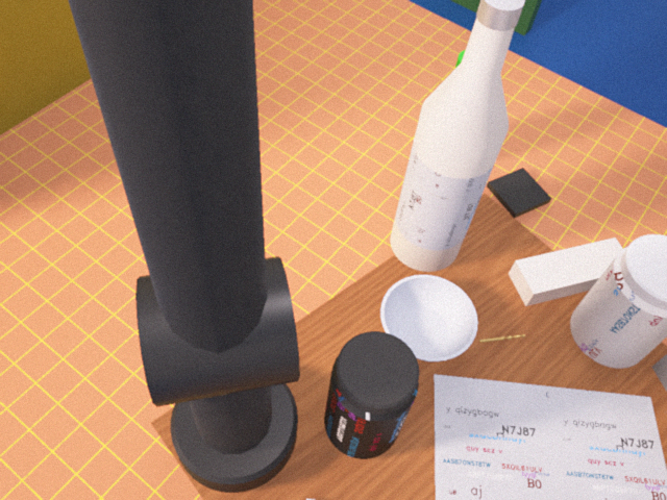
**Question:** Work out how far the bowl at pixel <429, 317> is from the camera's viewpoint. Use cm.
**Answer:** 63.7

**Question:** Which of the bottle at pixel <455, 146> and pixel <230, 317> is the camera farther from?
**Answer:** bottle at pixel <455, 146>

**Question:** Nearer to camera: the tile at pixel <518, 193>, or pixel <608, 455>?
**Answer:** pixel <608, 455>

